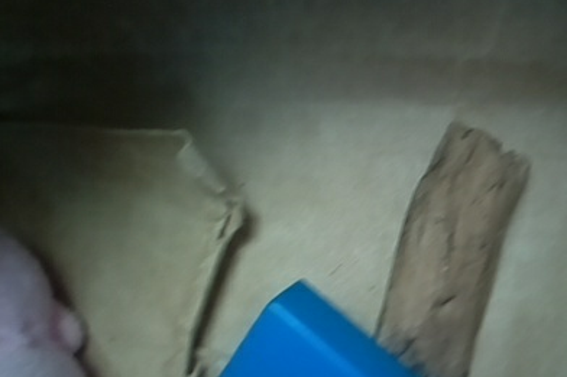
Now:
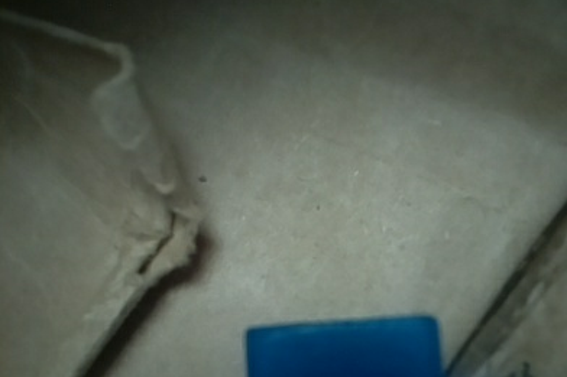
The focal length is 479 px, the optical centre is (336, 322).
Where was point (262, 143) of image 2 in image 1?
[266, 156]
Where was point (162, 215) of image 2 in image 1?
[224, 205]
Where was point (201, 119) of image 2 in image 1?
[232, 154]
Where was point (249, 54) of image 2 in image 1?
[247, 112]
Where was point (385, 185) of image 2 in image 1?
[337, 158]
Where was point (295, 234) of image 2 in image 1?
[296, 198]
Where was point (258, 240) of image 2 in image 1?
[278, 207]
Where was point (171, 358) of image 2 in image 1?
[250, 280]
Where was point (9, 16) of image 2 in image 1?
[116, 129]
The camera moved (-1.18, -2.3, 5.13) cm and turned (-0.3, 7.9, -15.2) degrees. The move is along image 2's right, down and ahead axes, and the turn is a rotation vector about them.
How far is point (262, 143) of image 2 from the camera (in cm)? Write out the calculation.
Match in image 1: (266, 156)
Lens distortion: small
Without the rotation = (266, 156) rotated by (0.3, -7.9, 15.2) degrees = (246, 128)
Shift in x = 246 - 262 = -16 px
Pixels from centre = 246 - 336 = -90 px
Depth = (focal length · move right - pixels from centre · move ahead) / shift = (479 · (-1.18) - (-90) · 5.13) / (-16) = (-565.22 - (-461.7)) / (-16) = -103.52 / (-16) = 6.5 cm
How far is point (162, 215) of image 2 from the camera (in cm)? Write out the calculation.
Match in image 1: (224, 205)
Lens distortion: small
Without the rotation = (224, 205) rotated by (0.3, -7.9, 15.2) degrees = (189, 163)
Shift in y = 163 - 215 = -52 px
Pixels from centre = 163 - 322 = -159 px
Depth = (focal length · move down - pixels from centre · move ahead) / shift = (479 · (-2.3) - (-159) · 5.13) / (-52) = (-1101.7 - (-815.67)) / (-52) = -286.03 / (-52) = 5.5 cm
